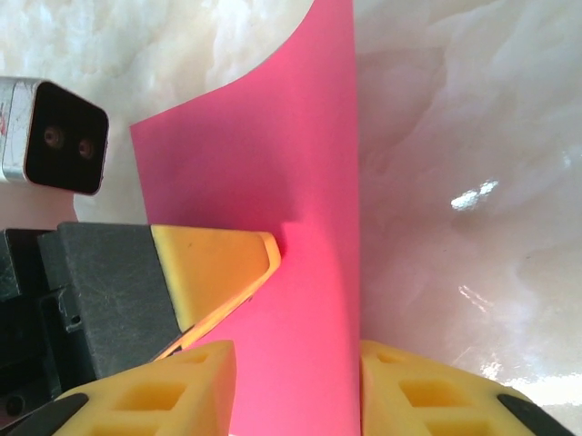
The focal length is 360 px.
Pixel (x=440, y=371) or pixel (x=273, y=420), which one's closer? Pixel (x=440, y=371), I think.
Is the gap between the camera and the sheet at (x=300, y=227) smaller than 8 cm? No
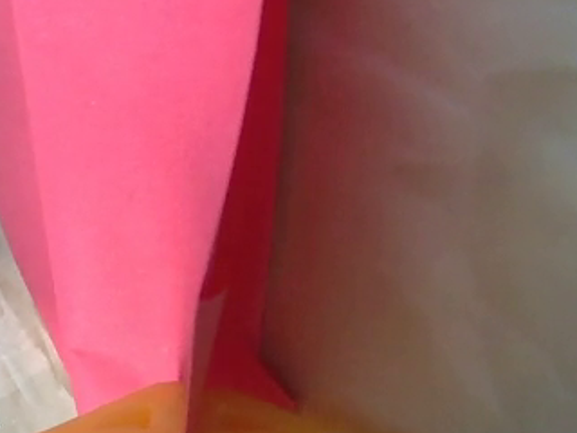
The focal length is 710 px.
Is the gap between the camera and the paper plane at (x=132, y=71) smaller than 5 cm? No
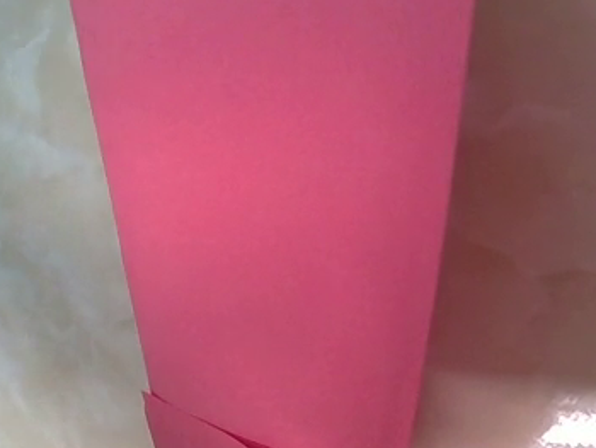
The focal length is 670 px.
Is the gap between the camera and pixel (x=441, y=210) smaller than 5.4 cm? No
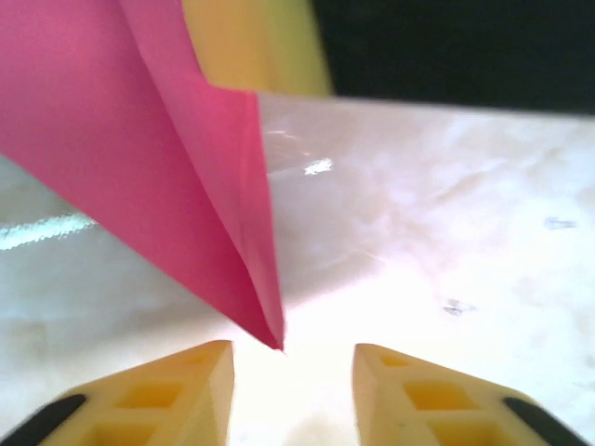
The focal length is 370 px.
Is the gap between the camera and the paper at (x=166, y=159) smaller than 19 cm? Yes
